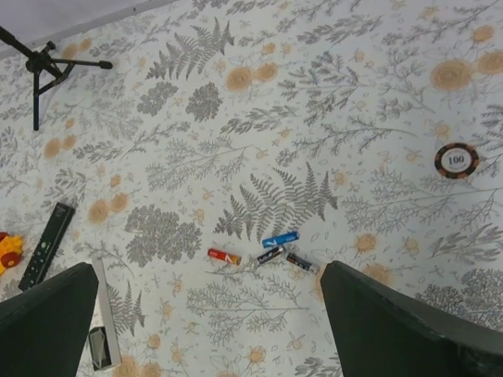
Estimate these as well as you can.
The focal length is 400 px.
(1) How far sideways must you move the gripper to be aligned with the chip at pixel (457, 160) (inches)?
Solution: Around 10.1 in to the right.
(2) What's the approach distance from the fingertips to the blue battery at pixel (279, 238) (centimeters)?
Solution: 20.2 cm from the fingertips.
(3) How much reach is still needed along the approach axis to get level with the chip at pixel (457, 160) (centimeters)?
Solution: 23.1 cm along the approach axis.
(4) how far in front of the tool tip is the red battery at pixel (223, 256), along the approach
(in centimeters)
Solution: Around 20.3 cm forward.
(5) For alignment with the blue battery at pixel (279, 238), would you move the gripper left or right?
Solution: Right, no doubt.
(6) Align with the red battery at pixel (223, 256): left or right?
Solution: My answer: right.
